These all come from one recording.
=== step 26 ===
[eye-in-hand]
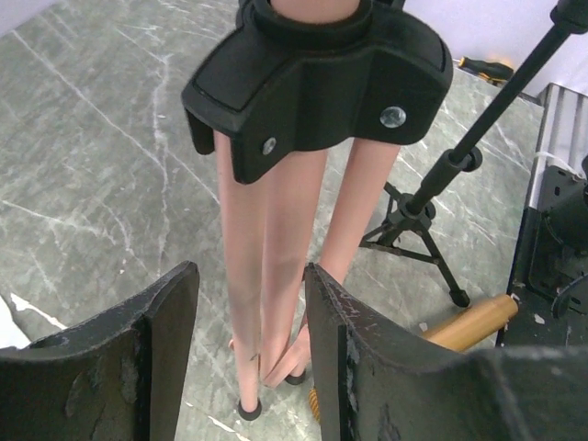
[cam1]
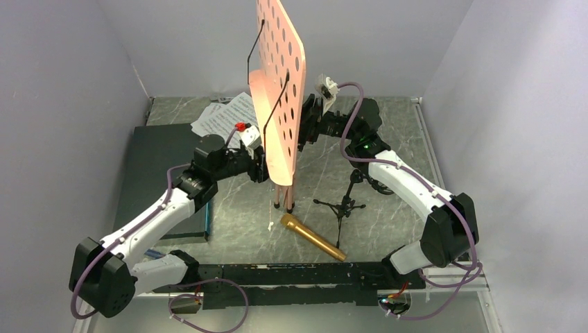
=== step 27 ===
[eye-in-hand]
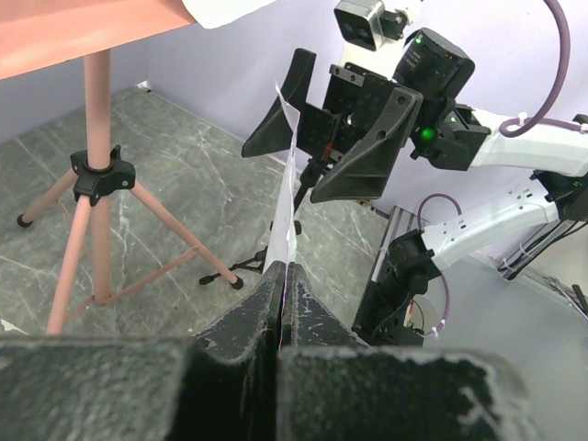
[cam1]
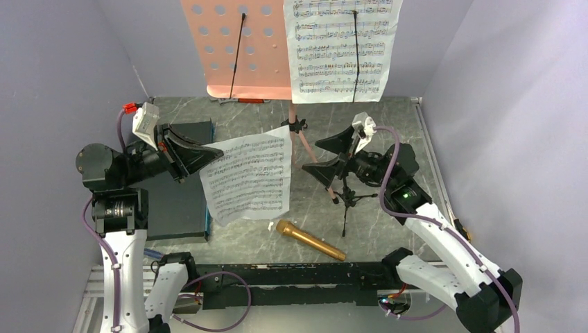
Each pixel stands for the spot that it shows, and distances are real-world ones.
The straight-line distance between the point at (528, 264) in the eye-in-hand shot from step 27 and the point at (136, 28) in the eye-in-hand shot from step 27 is 1012 mm.
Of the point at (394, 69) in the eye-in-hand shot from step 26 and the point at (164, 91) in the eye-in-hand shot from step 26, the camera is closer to the point at (394, 69) in the eye-in-hand shot from step 26.
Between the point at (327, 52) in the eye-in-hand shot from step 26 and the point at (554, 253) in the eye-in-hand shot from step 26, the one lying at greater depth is the point at (554, 253) in the eye-in-hand shot from step 26.
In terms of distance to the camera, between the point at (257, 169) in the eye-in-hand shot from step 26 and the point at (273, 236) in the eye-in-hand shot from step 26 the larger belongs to the point at (273, 236) in the eye-in-hand shot from step 26.
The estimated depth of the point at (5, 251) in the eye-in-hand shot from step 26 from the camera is 364 mm.
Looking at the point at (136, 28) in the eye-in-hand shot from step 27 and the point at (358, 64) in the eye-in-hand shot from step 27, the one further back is the point at (358, 64) in the eye-in-hand shot from step 27.
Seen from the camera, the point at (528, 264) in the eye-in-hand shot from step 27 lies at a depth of 959 mm.
